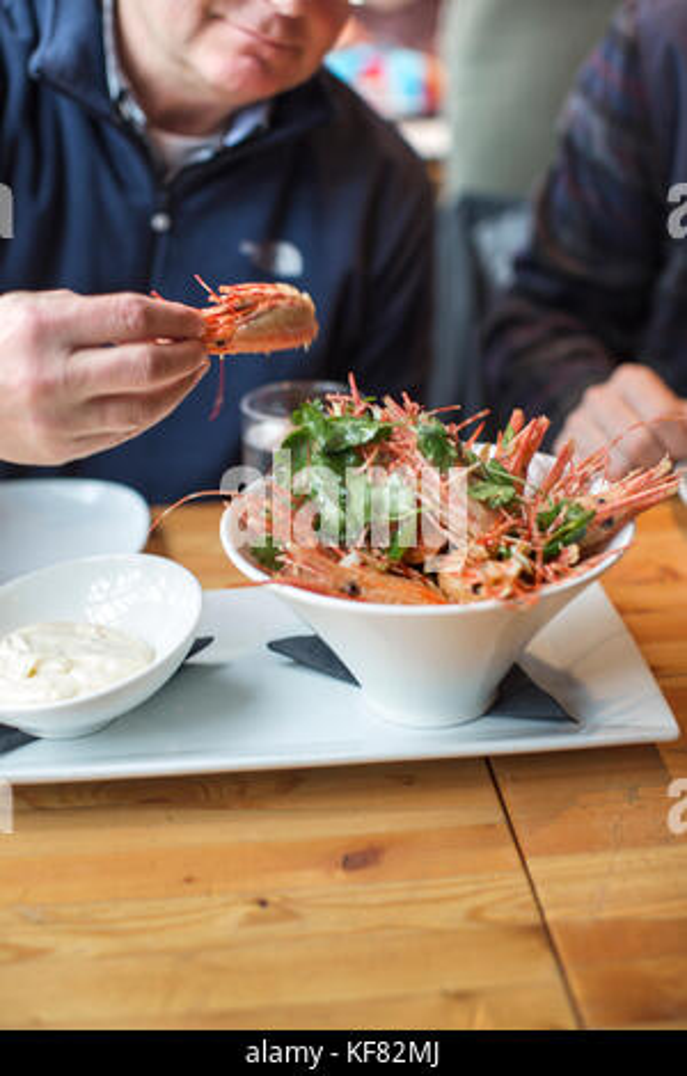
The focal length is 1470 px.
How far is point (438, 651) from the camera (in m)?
0.63
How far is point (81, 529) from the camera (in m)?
0.86
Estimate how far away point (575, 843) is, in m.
0.62
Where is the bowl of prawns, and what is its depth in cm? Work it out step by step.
Pixel: (429, 546)
Opposite edges: (223, 541), (626, 546)
Size in the image = √((626 - 223)² + (546 - 541)²) = 403 px
Physical size ≈ 18.0 cm
Distance = focal length · physical size / size in the image = 1470 · 18.0 / 403 = 65.7 cm
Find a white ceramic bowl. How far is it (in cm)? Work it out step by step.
Pixel: (427, 642)
Opposite edges: (234, 564), (527, 642)
Size in the image = √((527 - 234)² + (642 - 564)²) = 303 px
Physical size ≈ 13.1 cm
Distance = focal length · physical size / size in the image = 1470 · 13.1 / 303 = 63.6 cm
